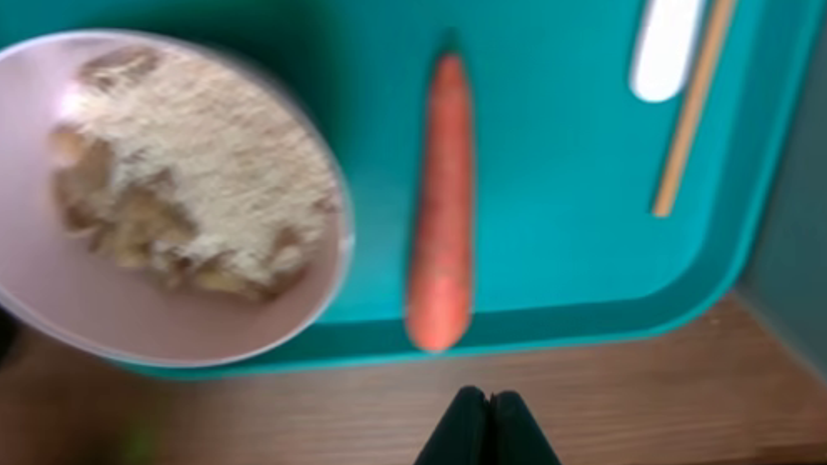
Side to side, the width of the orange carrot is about 0.8 inches.
